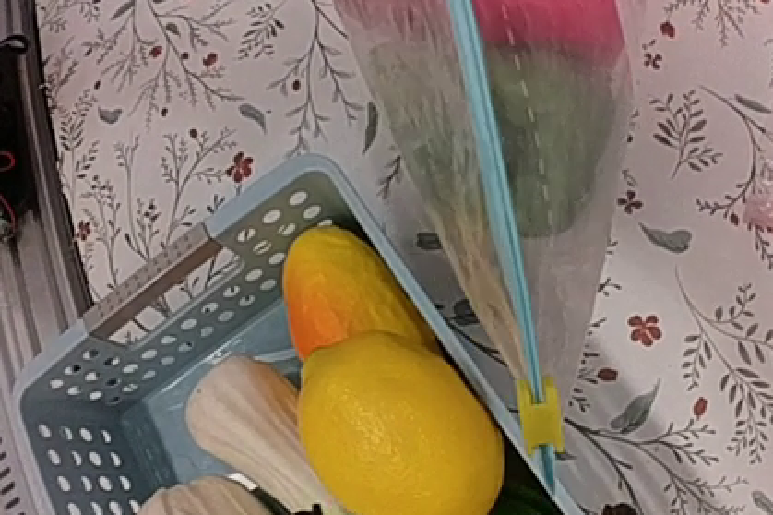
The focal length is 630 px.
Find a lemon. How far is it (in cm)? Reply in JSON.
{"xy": [399, 440], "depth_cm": 19.9}
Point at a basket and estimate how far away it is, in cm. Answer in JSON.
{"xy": [104, 438], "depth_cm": 30.3}
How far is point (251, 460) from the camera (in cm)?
25.6
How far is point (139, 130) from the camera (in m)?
0.406
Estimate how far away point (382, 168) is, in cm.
35.8
